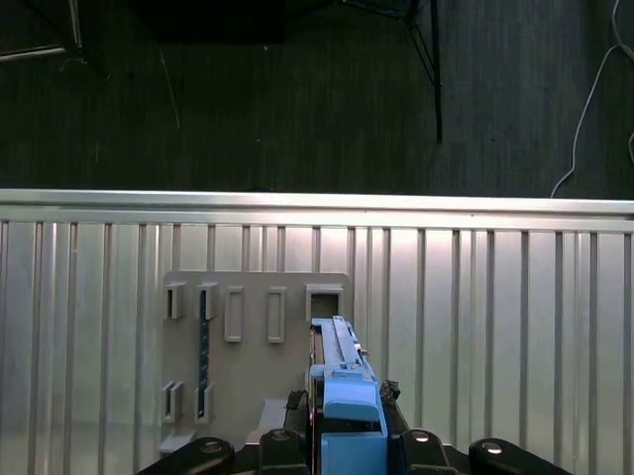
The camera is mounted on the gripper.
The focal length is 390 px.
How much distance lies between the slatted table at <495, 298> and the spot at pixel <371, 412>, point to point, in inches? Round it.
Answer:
Around 14 in
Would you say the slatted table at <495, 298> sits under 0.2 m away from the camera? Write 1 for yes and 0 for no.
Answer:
0
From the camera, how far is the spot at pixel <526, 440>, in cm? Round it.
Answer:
Around 44 cm
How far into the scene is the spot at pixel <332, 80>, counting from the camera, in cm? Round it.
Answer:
Around 122 cm
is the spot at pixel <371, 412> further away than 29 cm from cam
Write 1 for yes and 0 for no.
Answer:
0
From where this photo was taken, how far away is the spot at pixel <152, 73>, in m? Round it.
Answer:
Around 1.23 m
